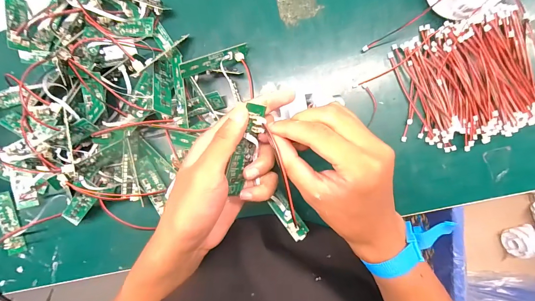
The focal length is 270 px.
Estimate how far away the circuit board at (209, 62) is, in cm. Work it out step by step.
Edge pixels: (180, 71), (248, 49)
Physical size ≈ 7.7 cm
Size in pixels = sqrt((248 - 180)^2 + (71 - 49)^2) = 71 px
Depth = focal length * physical size / size in pixels = 270 * 7.7 / 71 = 29.3 cm
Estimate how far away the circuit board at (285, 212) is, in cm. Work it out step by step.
Edge pixels: (272, 195), (304, 239)
Physical size ≈ 5.3 cm
Size in pixels = sqrt((304 - 272)^2 + (239 - 195)^2) = 54 px
Depth = focal length * physical size / size in pixels = 270 * 5.3 / 54 = 26.5 cm
